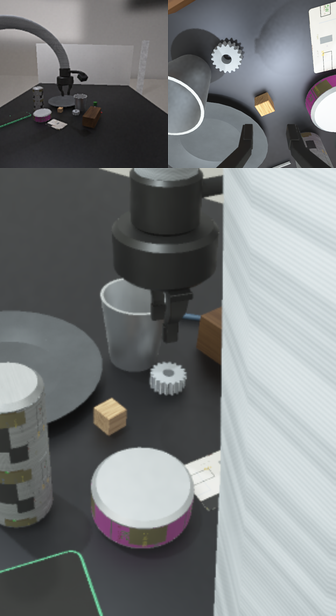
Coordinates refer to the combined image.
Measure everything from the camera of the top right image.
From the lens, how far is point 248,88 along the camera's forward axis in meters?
0.241

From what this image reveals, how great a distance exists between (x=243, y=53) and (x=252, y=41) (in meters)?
0.020

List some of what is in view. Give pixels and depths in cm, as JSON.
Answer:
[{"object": "cup", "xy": [173, 98], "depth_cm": 20.8}, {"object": "gear", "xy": [224, 62], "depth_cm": 20.8}, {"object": "cube", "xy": [264, 104], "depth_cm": 22.8}, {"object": "plate", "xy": [211, 140], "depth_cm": 29.4}, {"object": "card", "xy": [333, 34], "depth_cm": 19.9}]

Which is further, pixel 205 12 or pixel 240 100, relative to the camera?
pixel 240 100

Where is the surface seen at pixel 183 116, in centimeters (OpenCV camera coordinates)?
(-8.4, 3.9, 19.4)

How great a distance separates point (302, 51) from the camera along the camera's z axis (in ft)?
0.693

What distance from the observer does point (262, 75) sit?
0.229 meters

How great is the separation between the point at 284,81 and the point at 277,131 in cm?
10.4

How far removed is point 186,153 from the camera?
0.312 m

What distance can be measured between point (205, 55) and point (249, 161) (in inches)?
8.74

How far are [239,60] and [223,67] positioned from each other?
0.023 metres

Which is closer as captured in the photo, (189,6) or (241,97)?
(189,6)

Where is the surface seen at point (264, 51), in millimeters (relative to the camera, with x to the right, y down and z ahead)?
(16, -43, 212)

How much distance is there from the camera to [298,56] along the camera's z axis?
0.706 feet

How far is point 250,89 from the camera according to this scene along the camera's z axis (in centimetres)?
24.2

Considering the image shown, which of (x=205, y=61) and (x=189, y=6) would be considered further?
(x=205, y=61)

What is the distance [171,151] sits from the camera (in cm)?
29.9

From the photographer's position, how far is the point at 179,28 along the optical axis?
0.648 feet
